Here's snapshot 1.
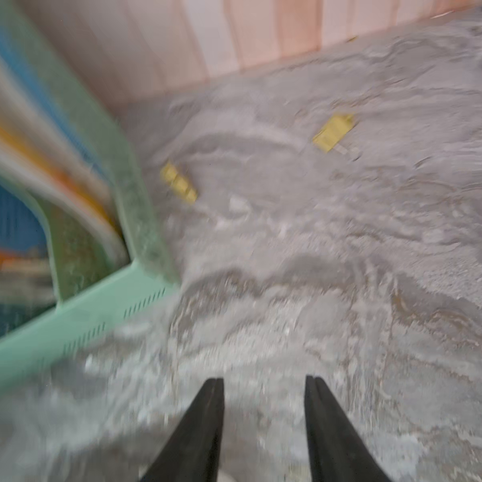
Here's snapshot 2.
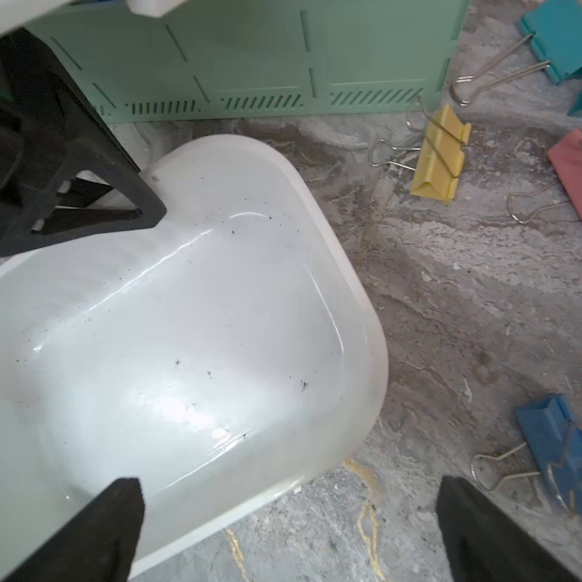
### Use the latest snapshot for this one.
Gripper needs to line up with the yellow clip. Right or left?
right

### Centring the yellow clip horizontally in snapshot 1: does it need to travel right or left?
left

